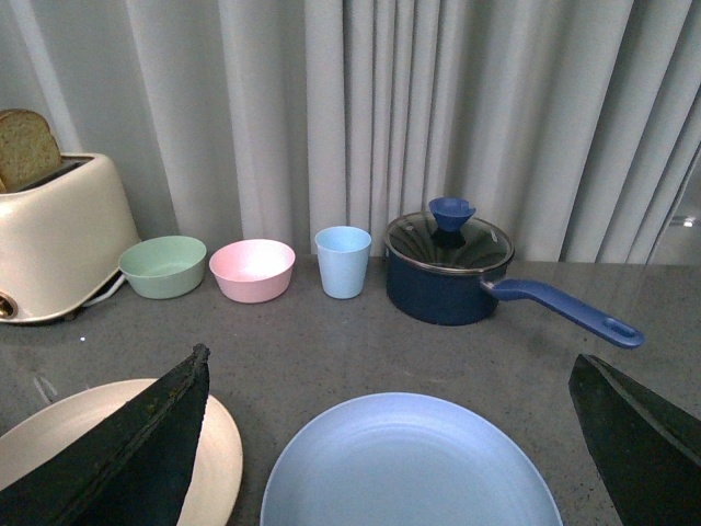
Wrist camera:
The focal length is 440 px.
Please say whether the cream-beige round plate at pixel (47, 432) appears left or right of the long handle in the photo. left
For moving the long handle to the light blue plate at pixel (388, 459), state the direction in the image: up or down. down
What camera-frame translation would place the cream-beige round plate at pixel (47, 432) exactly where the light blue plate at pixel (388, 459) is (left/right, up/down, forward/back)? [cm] 30.1 right, then 2.5 down, then 0.4 forward
